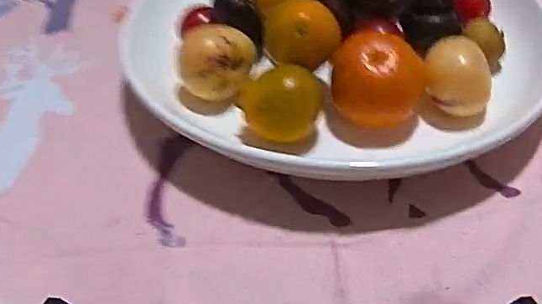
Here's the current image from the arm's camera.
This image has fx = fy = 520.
1. To move the orange fruit located at (377, 84) farther from the frame's centre, would a right or left pan of the camera help? Format: JSON
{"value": "left"}
2. Treated as a south-up map, would the orange fruit located at (377, 84) lie to the south of the red tomato located at (471, 4)? Format: JSON
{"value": "no"}
3. If this photo were cropped to just its left half, would most of the red tomato located at (471, 4) survive the crop? Format: JSON
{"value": "no"}
4. From the camera's view, would pushing the red tomato located at (471, 4) on its right side make it slide toward the orange fruit located at (377, 84)? Format: JSON
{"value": "yes"}
